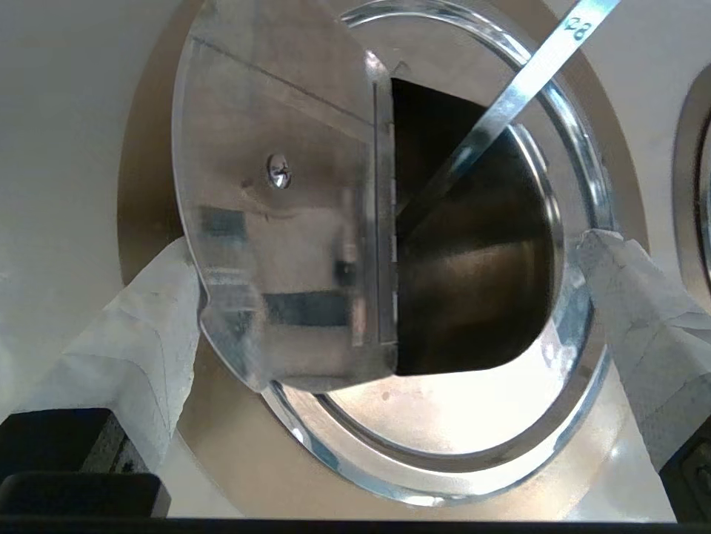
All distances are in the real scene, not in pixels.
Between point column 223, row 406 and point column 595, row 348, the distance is 21.4 cm.
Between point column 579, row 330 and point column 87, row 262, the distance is 24.8 cm.
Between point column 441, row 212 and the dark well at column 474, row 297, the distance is 4.5 cm.
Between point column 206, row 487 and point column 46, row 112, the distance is 13.7 cm.
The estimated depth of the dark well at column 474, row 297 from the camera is 24.1 cm.
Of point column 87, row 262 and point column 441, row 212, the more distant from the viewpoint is point column 441, row 212.
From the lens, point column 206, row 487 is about 16.7 cm away.
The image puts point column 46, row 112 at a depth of 15.6 cm.
